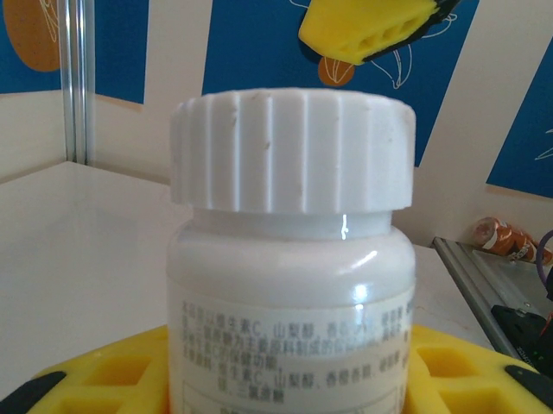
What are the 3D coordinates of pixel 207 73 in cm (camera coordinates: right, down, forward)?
(-12.4, -23.9, 60.9)

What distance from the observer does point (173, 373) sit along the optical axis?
5.8 centimetres

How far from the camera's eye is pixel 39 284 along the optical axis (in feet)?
1.117

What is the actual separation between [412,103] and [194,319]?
2.011 ft

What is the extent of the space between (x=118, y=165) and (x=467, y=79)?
0.662 metres

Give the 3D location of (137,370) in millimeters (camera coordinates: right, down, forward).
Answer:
(-28, 33, 68)

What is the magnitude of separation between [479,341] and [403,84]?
40.7 cm

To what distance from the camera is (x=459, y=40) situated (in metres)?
0.535

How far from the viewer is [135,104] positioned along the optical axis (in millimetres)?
645

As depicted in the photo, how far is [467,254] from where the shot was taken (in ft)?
1.999

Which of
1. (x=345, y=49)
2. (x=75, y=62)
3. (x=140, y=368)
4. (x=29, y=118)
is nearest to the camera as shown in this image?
(x=140, y=368)

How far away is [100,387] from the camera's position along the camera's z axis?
0.059 meters

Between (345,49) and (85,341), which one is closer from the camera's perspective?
(345,49)

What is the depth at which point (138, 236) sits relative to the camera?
45.6 cm

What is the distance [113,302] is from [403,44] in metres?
0.335

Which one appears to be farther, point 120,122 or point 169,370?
point 120,122

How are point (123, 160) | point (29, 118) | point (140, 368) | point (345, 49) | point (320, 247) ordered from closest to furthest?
point (320, 247) < point (140, 368) < point (345, 49) < point (29, 118) < point (123, 160)

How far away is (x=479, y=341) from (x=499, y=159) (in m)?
0.348

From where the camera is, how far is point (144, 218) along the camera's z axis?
1.649ft

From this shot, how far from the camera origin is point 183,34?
59.1cm

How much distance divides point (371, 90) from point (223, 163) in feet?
1.946

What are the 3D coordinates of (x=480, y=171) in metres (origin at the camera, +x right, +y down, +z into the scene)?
(0.364, -0.063, 0.603)

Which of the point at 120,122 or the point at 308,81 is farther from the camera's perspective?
the point at 120,122
